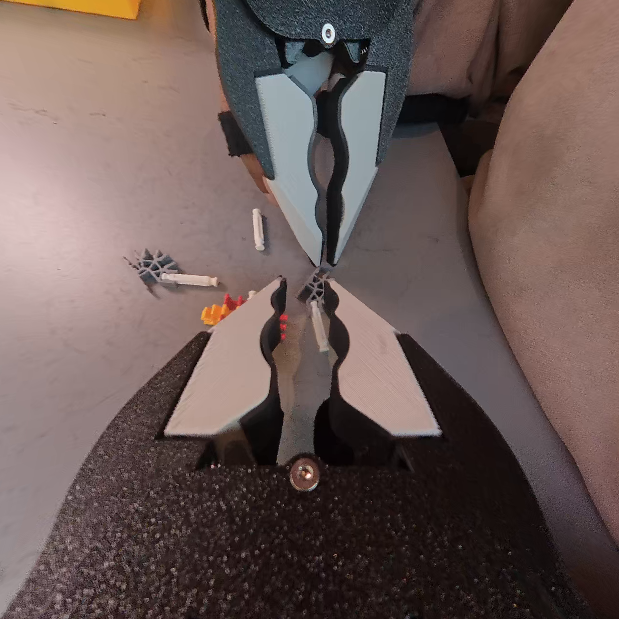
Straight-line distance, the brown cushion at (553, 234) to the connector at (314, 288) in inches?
roughly 6.4 in
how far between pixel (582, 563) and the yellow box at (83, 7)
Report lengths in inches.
Just about 22.6 in.
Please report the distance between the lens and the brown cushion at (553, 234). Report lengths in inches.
Somewhere near 6.8 in.
